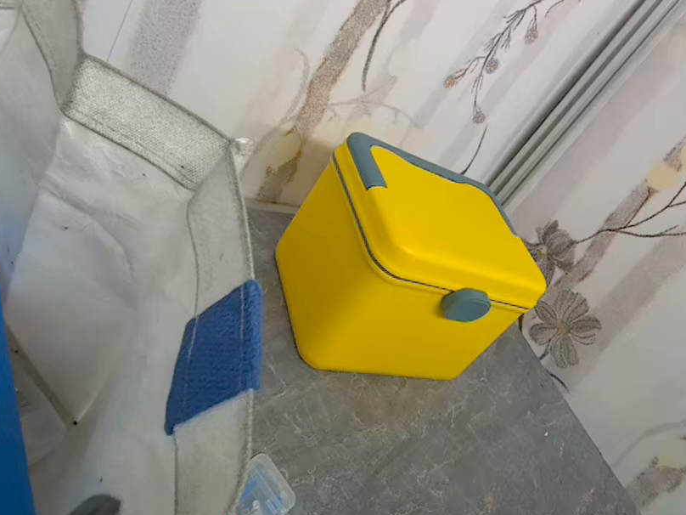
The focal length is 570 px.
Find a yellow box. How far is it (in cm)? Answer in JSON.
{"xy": [403, 258], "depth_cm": 43.7}
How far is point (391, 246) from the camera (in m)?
0.433
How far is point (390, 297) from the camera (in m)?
0.460
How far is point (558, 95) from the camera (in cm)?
84.2
